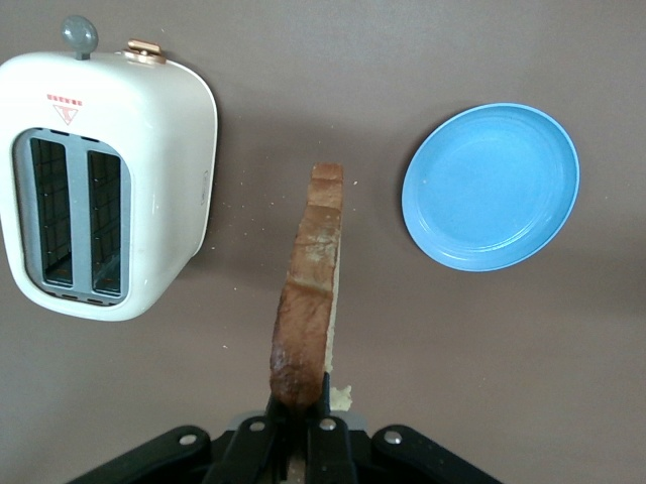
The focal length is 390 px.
Prompt: Which one is closer up, pixel (137, 440) or pixel (558, 39)?
Response: Pixel (558, 39).

Prompt: Give me the direct distance from pixel (142, 327) to pixel (497, 424).
Response: Approximately 568 mm.

Prompt: From this vantage point, how far off is pixel (470, 178)?
Response: Approximately 455 mm.

Prompt: Along the viewing direction, how far away is pixel (114, 362)?
Response: Approximately 582 mm.

Prompt: Of pixel (142, 327) and pixel (572, 97), which has the smaller depth?
Response: Pixel (572, 97).

Prompt: Report the depth value at pixel (497, 424).
Response: Approximately 626 mm.

Prompt: If you stretched a string from pixel (558, 39) straight to pixel (137, 440), how long would it be?
Response: Approximately 816 mm.

